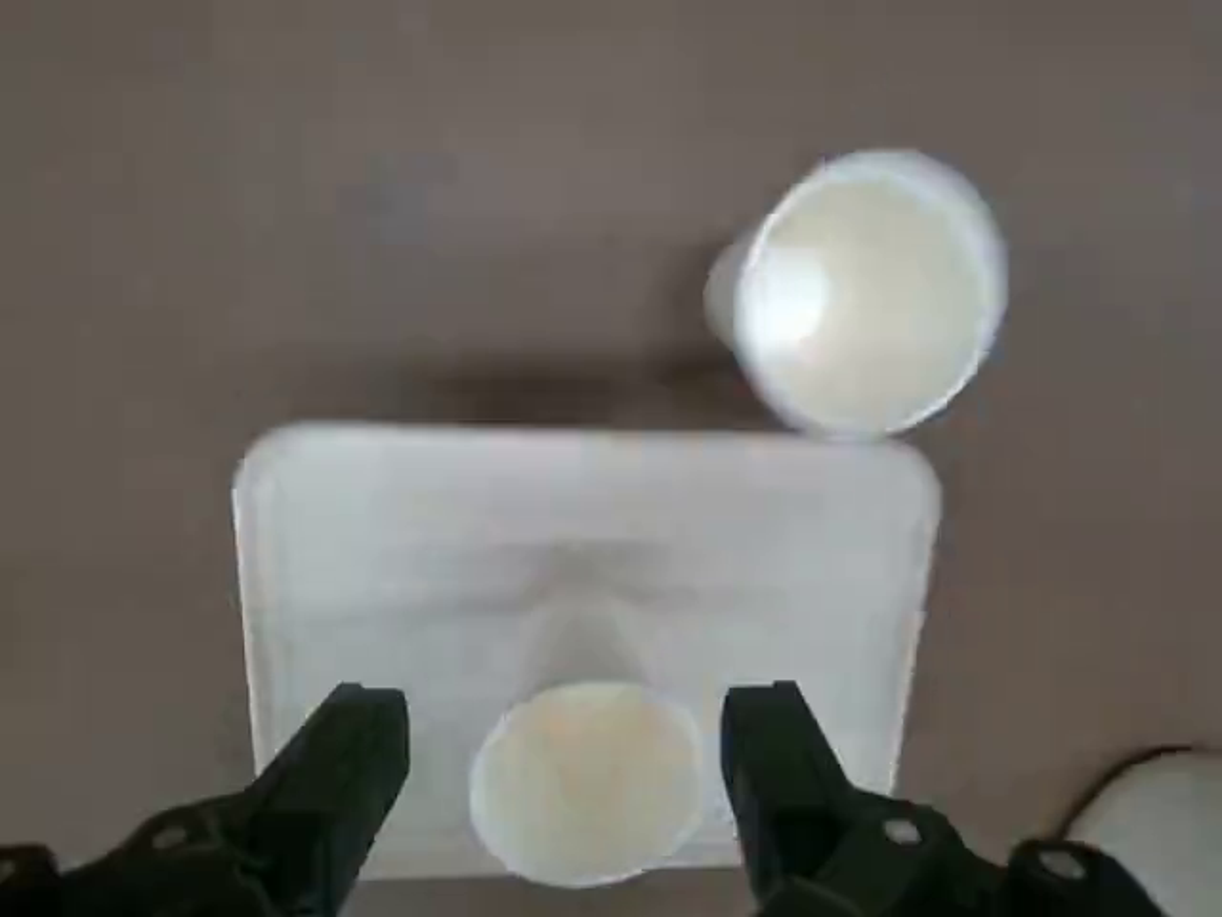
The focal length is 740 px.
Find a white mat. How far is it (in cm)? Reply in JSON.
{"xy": [382, 614], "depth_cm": 32.2}
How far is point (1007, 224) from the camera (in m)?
0.311
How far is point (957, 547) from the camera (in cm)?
34.5
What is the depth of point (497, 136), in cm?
28.3
